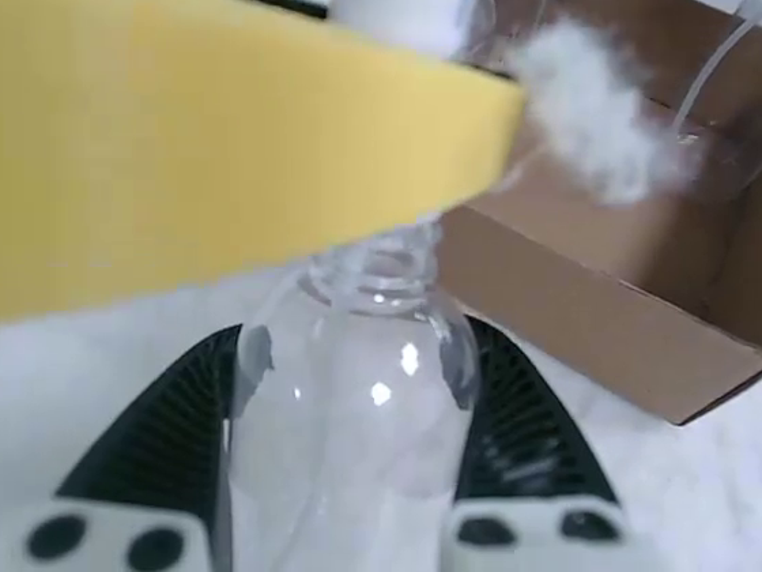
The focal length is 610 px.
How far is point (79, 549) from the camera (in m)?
0.069
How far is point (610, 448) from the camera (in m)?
0.199
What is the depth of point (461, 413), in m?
0.105
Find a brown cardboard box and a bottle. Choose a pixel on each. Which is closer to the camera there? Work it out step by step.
Brown cardboard box: at (657, 334), depth ~ 17.6 cm
Bottle: at (358, 360), depth ~ 10.4 cm
Depths: 10.4 < 17.6
Closer to the camera: bottle
